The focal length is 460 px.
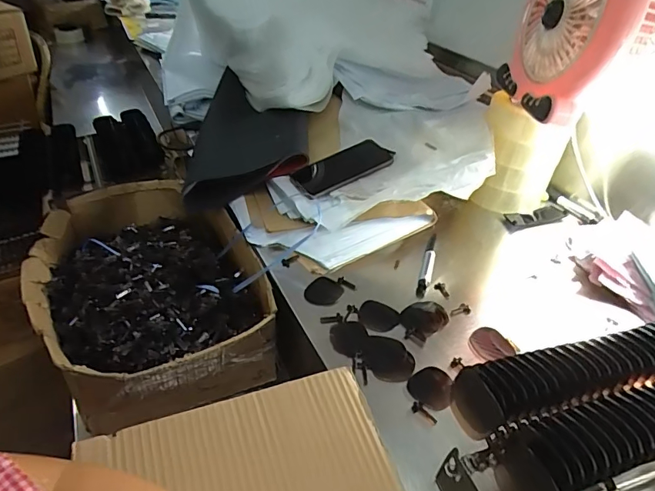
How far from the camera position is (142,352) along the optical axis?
59.1cm

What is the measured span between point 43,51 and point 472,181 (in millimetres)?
1659

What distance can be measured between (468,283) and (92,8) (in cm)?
219.0

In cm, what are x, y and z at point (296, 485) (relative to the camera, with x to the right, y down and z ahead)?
(-2.7, 21.0, 40.1)

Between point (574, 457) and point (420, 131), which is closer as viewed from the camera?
point (574, 457)

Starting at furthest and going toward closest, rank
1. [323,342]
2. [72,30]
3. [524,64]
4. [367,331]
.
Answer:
[72,30] > [524,64] > [323,342] > [367,331]

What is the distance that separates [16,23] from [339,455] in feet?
5.021

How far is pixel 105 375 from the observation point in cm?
52.3

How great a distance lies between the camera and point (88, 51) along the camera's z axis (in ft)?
6.694

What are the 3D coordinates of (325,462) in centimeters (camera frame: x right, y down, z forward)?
(-0.2, 19.5, 41.4)

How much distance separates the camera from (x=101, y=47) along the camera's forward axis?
78.66 inches

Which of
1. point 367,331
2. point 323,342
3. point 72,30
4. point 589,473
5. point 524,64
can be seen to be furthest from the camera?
point 72,30

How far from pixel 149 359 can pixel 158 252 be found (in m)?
0.216

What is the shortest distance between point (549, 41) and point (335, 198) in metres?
0.405

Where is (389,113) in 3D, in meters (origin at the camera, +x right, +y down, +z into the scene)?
(0.110, -0.235, 0.828)

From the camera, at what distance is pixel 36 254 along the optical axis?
2.269ft

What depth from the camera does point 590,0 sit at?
67.1 centimetres

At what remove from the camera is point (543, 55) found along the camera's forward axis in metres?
0.746

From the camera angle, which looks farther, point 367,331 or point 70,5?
point 70,5

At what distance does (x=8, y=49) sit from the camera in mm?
1358

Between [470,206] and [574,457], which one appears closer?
[574,457]

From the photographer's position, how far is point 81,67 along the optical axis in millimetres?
2088

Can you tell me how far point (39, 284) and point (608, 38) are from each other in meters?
0.861
